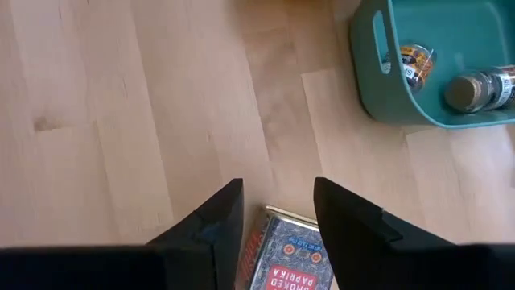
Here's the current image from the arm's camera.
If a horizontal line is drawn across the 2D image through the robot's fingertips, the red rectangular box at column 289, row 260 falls below it.
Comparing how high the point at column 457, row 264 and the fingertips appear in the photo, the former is lower.
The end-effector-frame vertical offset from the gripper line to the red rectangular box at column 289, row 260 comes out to 0.091 meters down.
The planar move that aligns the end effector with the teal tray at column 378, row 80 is 0.091 meters right and 0.030 meters up.
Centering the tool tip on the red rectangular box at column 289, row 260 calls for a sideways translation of 0.015 meters right.
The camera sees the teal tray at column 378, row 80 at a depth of 0.213 meters.
